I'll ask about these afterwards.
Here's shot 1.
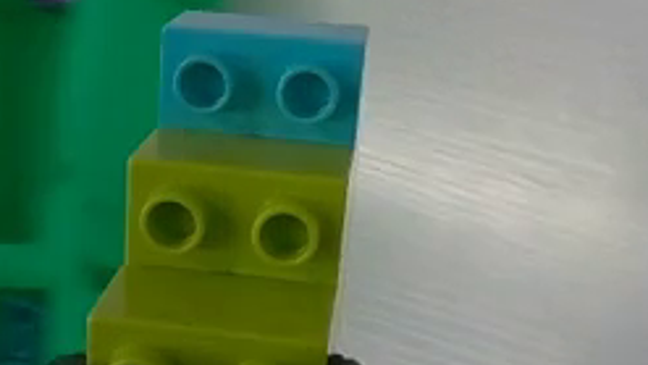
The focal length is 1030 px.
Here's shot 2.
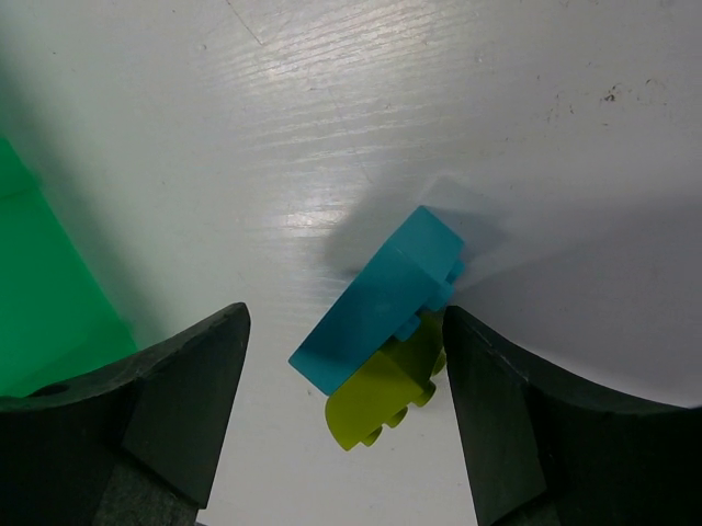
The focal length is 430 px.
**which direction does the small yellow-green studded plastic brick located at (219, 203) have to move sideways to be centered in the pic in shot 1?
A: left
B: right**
B

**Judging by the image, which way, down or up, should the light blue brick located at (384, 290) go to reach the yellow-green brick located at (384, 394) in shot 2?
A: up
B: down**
B

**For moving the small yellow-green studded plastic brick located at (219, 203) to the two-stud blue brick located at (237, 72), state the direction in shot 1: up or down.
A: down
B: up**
B

